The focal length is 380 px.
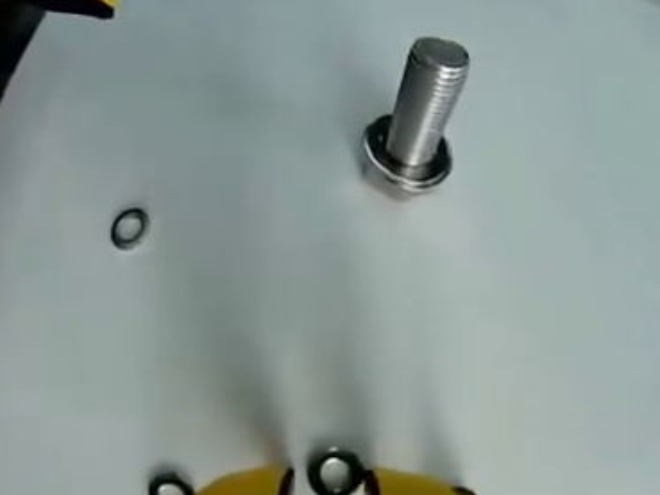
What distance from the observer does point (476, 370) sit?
0.425 feet

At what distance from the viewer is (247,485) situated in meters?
0.083

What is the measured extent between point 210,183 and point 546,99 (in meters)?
0.200

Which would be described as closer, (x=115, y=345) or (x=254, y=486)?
(x=254, y=486)

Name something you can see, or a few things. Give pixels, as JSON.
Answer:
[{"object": "metal ring", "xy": [408, 165]}]

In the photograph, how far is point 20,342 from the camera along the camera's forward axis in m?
0.125

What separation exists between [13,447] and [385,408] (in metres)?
0.163

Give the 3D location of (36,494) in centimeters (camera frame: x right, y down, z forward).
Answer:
(-12.5, 9.9, 9.8)

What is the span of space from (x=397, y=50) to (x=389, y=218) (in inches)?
4.57

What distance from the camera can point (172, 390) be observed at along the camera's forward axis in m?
0.122

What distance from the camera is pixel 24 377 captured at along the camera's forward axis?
4.67 inches

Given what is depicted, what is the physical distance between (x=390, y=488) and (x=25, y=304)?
0.168 m

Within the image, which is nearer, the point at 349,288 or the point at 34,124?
the point at 349,288

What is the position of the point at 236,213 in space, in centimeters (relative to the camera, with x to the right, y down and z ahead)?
(-3.7, -1.4, 15.1)

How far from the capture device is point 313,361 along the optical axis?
5.06 inches

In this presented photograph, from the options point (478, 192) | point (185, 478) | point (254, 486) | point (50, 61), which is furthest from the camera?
point (50, 61)

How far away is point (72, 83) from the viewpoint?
191mm

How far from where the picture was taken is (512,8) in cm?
24.5
